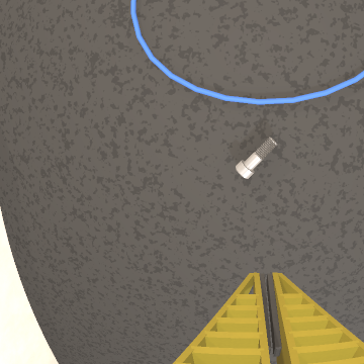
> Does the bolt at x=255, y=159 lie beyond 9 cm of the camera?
Yes.
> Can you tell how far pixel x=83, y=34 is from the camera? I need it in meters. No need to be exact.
0.18 m.
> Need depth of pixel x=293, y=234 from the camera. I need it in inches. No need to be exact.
8 in.
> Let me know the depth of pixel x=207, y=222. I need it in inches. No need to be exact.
8 in.
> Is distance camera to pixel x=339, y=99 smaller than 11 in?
Yes.
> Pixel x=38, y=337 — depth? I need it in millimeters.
705 mm.
